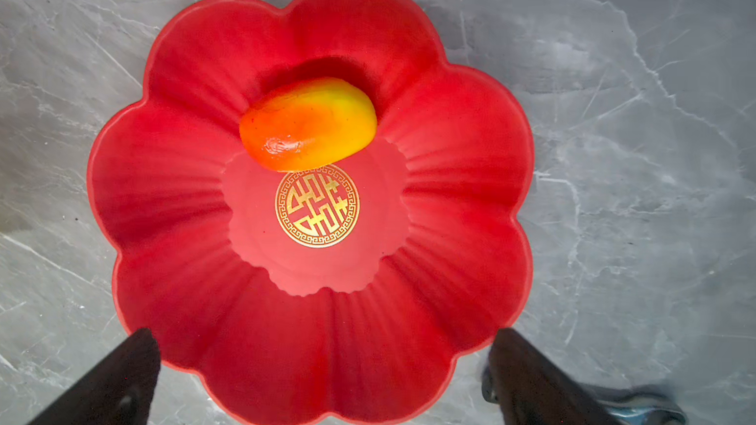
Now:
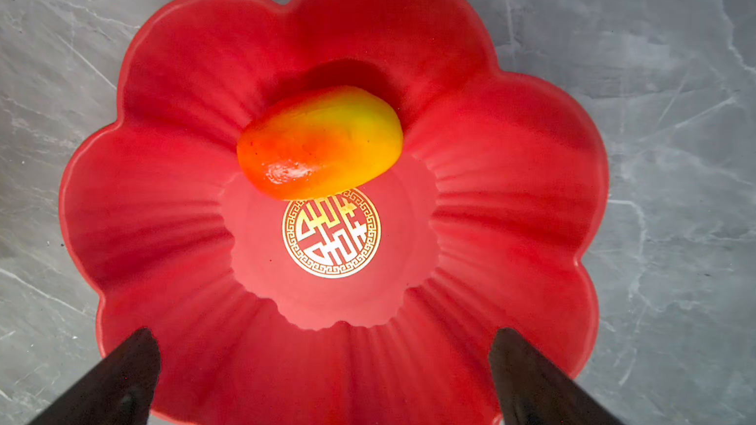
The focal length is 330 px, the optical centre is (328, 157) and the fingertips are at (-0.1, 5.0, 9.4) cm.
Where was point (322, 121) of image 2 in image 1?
[310, 101]
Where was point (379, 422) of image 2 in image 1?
[357, 374]
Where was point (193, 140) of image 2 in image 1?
[202, 122]
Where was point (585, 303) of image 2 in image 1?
[522, 254]
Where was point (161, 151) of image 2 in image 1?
[175, 129]
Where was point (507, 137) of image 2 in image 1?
[457, 120]
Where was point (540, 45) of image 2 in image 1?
[488, 50]
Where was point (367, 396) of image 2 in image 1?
[347, 352]
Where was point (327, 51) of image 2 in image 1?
[315, 48]
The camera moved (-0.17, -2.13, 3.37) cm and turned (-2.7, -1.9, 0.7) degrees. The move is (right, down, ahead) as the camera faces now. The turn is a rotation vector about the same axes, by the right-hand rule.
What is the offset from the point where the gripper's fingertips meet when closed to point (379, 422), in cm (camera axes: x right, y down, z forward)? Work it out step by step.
Match in image 1: (357, 374)
Lens distortion: small
With the camera's turn undone = (357, 374) rotated by (2.7, 1.9, -0.7) degrees = (370, 353)
Shift in y = 353 - 422 = -69 px
Pixels from centre = 353 - 157 = 196 px
Depth = (focal length * move down - pixels from centre * move ahead) / shift = (330 * (-2.13) - 196 * 3.37) / (-69) = (-702.9 - 660.52) / (-69) = -1363.42 / (-69) = 19.8 cm
Right of the camera: about 3.0 cm
Down from the camera: about 15.0 cm
Offset = (right, down, depth) - fingertips = (3.0, 15.0, 19.8) - (-0.1, 5.0, 9.4) = (3.1, 10.0, 10.4) cm
Would closing now pinch that exact spot? no
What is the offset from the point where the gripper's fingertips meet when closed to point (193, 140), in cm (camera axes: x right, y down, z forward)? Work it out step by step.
Match in image 1: (202, 122)
Lens distortion: small
With the camera's turn undone = (202, 122) rotated by (2.7, 1.9, -0.7) degrees = (213, 108)
Shift in y = 108 - 140 = -32 px
Pixels from centre = 108 - 157 = -49 px
Depth = (focal length * move down - pixels from centre * move ahead) / shift = (330 * (-2.13) - (-49) * 3.37) / (-32) = (-702.9 - (-165.13)) / (-32) = -537.77 / (-32) = 16.8 cm
Right of the camera = (x - centre x) * depth / focal length = (193 - 328) * 16.8 / 330 = -6.9 cm
Down from the camera = (y - centre y) * depth / focal length = (140 - 157) * 16.8 / 330 = -0.9 cm
Offset = (right, down, depth) - fingertips = (-6.9, -0.9, 16.8) - (-0.1, 5.0, 9.4) = (-6.8, -5.9, 7.4) cm
Would closing now pinch that exact spot? no
